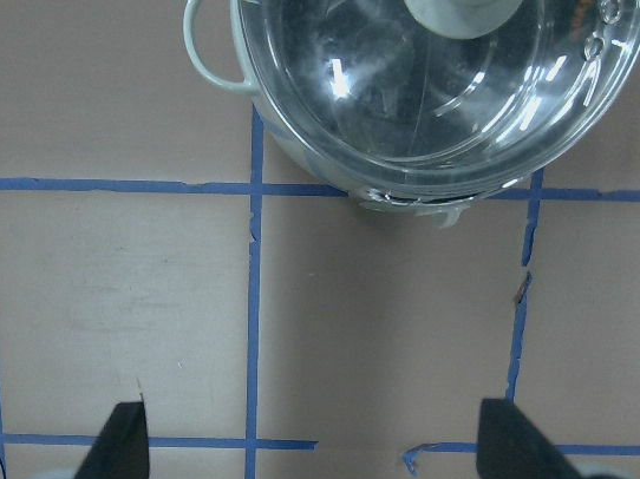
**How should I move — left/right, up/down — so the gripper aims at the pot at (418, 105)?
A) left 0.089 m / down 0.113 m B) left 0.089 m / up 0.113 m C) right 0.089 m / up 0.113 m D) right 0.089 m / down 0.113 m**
C

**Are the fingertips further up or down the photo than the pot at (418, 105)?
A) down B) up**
A

